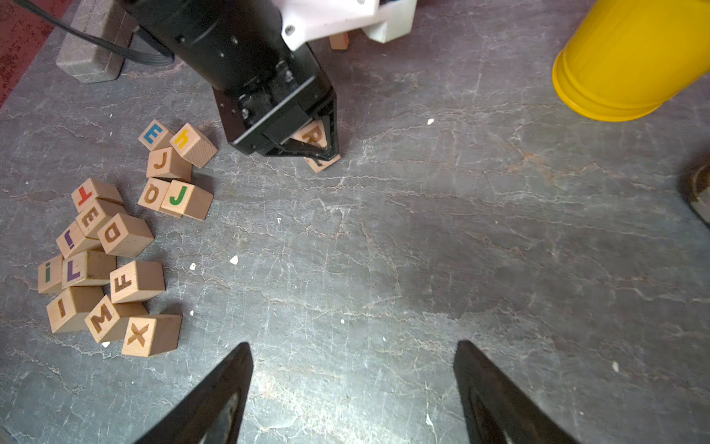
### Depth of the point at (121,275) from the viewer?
24.2 centimetres or so.

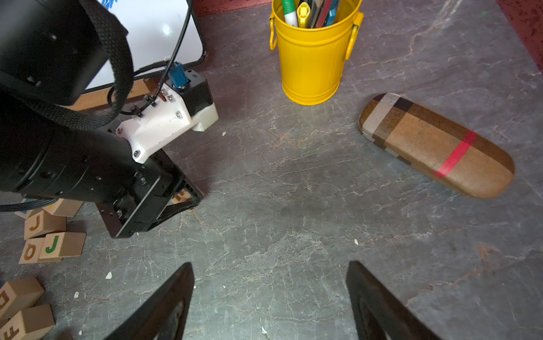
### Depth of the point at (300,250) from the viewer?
23.2 centimetres or so.

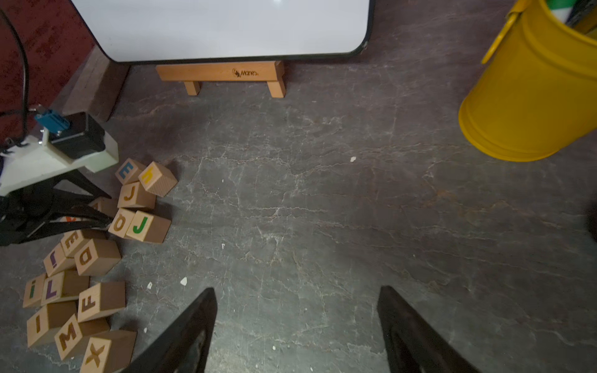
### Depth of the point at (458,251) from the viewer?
19.3 centimetres or so.

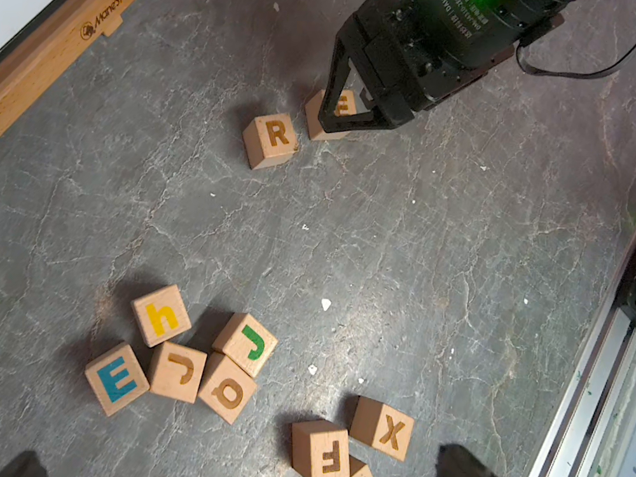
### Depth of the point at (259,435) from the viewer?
30.9 centimetres or so.

